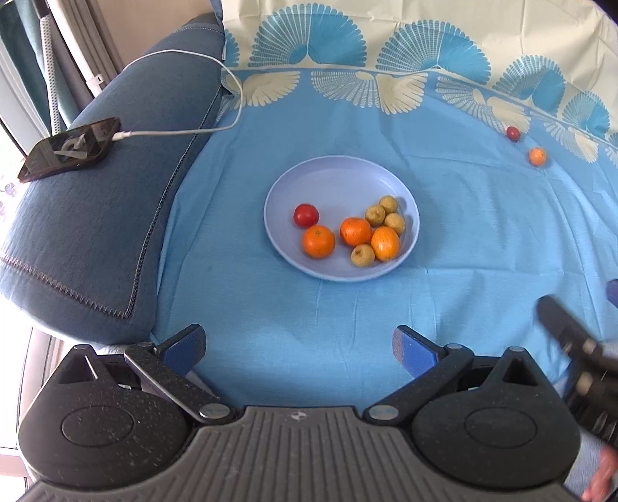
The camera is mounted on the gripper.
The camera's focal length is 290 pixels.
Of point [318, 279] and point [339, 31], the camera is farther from point [339, 31].
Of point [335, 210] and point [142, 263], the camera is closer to point [142, 263].
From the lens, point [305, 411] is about 61 mm away.
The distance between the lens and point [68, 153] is 233 mm.
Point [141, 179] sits 302 mm from the camera.
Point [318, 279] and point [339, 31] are 523 mm apart.
